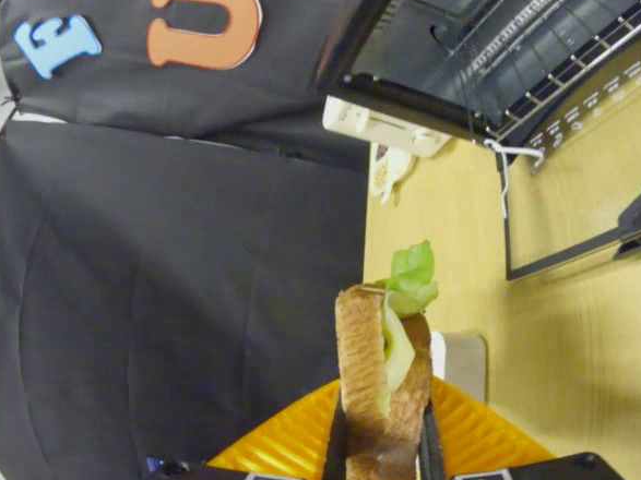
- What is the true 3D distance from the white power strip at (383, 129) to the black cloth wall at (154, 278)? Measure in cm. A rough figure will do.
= 75
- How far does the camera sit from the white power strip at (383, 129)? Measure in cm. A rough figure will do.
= 40
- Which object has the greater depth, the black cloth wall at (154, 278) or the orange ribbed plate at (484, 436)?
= black cloth wall
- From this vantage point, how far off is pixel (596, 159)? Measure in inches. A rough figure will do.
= 8
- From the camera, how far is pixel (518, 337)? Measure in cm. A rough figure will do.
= 26
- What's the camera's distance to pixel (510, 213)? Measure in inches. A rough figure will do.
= 12
